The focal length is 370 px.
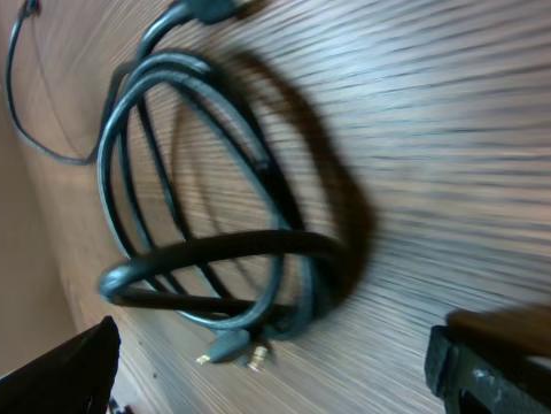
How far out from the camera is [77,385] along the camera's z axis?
77 millimetres

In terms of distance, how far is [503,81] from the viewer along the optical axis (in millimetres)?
69

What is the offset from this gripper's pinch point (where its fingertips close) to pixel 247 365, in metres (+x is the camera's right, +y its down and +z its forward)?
(-0.015, 0.046, 0.096)

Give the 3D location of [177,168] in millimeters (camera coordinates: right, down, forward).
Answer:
(-50, -20, 190)

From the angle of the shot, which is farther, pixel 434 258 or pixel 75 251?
pixel 75 251

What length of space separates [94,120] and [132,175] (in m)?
0.07

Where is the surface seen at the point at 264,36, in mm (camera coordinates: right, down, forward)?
(-3, -53, 115)

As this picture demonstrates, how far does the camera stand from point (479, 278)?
83 mm

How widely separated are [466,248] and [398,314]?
3.0 centimetres

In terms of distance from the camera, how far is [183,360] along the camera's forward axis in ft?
0.91

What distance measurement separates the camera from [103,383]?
8.8cm

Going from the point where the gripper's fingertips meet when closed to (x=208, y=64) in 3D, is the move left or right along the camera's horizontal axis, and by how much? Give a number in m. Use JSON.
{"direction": "left", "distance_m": 0.026}

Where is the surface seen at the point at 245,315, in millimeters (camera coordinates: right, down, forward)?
(-12, 42, 143)

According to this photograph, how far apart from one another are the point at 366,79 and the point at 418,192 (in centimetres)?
3.0

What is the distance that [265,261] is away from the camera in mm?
151

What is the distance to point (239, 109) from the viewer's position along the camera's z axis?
12.6 cm

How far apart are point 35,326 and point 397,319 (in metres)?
0.94

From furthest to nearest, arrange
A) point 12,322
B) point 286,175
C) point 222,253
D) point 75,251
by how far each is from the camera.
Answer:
point 12,322 → point 75,251 → point 286,175 → point 222,253

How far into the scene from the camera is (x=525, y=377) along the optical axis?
2.59 inches

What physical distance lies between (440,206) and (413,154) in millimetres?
13

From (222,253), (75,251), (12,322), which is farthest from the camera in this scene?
(12,322)

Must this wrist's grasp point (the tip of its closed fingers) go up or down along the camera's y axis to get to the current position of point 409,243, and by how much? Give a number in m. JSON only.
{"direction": "up", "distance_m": 0.025}

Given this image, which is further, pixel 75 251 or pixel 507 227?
pixel 75 251

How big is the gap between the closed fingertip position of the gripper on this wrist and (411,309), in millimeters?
37

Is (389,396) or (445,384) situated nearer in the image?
(445,384)

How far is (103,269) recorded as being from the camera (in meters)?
0.41

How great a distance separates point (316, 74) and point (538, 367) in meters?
0.09
